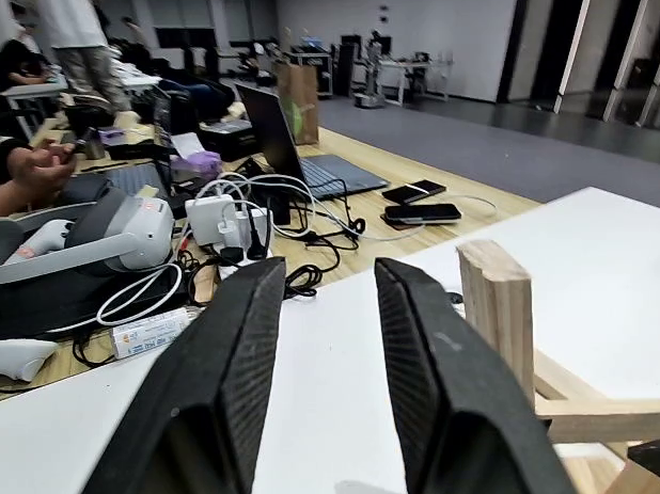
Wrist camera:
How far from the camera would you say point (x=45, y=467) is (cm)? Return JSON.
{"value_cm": 28.4}

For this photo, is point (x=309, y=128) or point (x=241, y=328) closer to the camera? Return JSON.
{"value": "point (x=241, y=328)"}

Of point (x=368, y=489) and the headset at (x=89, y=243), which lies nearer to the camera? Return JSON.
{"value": "point (x=368, y=489)"}

